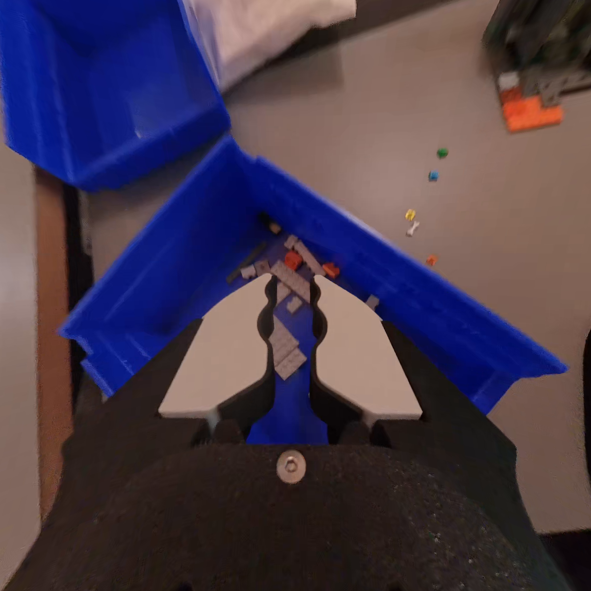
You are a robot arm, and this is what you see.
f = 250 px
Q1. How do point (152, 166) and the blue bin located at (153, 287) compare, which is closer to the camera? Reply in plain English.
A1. Between the blue bin located at (153, 287) and point (152, 166), the nearer to the camera turns out to be the blue bin located at (153, 287).

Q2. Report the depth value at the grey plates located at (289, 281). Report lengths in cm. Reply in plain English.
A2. From the viewpoint of this photo, the grey plates located at (289, 281) is 26.9 cm away.

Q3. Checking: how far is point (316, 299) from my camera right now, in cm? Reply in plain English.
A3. Point (316, 299) has a depth from the camera of 11.1 cm.

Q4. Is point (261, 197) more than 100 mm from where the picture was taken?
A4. yes

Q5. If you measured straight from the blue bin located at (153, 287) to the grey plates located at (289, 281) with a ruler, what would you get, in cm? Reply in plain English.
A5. The distance of the blue bin located at (153, 287) from the grey plates located at (289, 281) is about 13.5 cm.

